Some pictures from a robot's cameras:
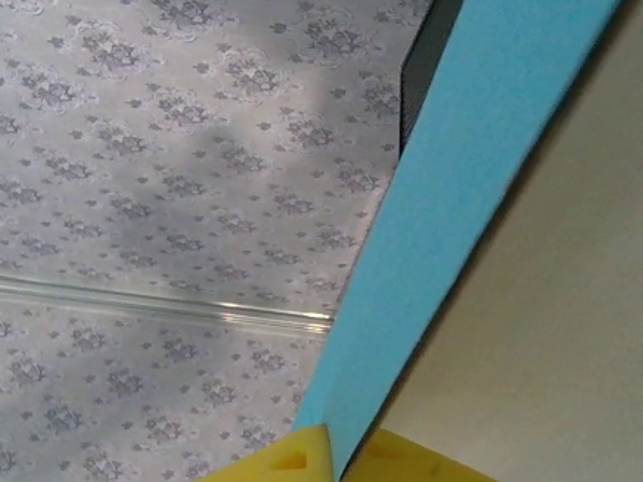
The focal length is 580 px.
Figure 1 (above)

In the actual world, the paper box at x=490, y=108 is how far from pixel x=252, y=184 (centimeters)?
It comes to 62.5 cm.
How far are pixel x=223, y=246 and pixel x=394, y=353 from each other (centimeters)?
72.1 cm or so.
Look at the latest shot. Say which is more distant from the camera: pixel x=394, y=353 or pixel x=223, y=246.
Pixel x=223, y=246 is the more distant one.
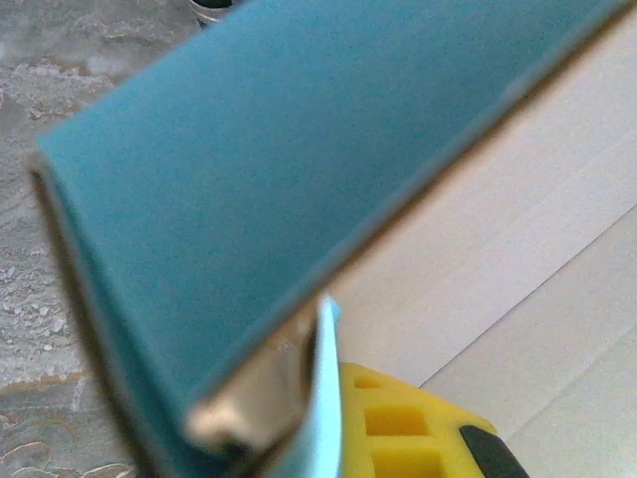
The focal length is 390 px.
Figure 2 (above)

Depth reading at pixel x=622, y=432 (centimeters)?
Around 14.1 cm.
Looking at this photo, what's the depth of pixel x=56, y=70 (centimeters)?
That's 15.6 cm.
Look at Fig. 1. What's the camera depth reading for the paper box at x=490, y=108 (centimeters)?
I'd estimate 5.1 cm.
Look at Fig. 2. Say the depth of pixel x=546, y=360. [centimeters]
Roughly 14.4 cm from the viewpoint.
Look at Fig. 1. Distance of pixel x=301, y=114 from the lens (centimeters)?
Approximately 57.5 cm.
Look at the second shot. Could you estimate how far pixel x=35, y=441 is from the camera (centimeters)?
13.8 cm or so.
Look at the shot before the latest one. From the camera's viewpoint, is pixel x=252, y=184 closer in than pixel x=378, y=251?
No
